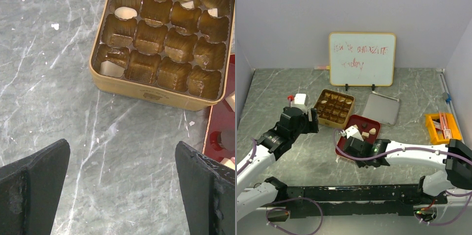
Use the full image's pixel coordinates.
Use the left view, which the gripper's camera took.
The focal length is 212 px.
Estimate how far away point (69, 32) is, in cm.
32.9
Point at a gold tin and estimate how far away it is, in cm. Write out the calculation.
Location: (153, 93)
Edge pixels: (94, 39), (229, 57)
Size in pixels = √((229 - 94)² + (57 - 39)²) = 136 px
True size ≈ 18.4 cm
Depth = focal length × true size / size in pixels = 212 × 18.4 / 136 = 28.7 cm
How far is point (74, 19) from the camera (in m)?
0.333
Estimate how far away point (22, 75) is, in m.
0.311
